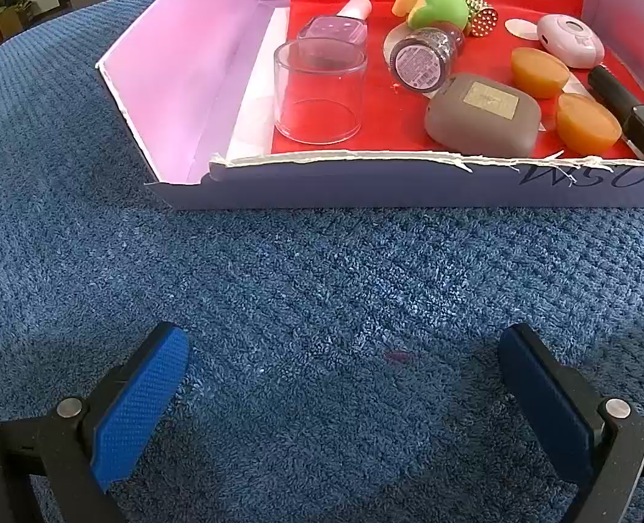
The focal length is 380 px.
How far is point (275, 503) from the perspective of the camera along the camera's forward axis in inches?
3.55

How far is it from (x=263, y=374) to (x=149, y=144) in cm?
8.5

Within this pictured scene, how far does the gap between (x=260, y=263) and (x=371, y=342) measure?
0.153 feet

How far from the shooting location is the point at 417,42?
0.510ft

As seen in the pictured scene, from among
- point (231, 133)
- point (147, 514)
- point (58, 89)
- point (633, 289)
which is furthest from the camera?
point (58, 89)

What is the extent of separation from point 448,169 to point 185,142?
105mm

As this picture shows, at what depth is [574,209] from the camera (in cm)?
13.3

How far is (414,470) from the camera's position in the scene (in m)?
0.093

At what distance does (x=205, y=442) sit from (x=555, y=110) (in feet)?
0.718

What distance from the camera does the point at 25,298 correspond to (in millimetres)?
124

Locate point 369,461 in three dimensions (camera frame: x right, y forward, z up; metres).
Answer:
(0.013, 0.095, -0.057)

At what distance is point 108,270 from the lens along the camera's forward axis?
0.130 metres

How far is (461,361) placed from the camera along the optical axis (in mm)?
108

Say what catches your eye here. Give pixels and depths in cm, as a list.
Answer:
- blue-towelled counter [344,294]: 12.2 cm
- purple tray [197,33]: 14.6 cm

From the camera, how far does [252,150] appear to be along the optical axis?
15.8cm

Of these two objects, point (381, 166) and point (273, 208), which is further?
point (273, 208)

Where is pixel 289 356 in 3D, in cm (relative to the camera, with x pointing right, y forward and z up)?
(-1.0, 11.3, -2.9)

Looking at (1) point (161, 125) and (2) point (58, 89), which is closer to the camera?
(1) point (161, 125)
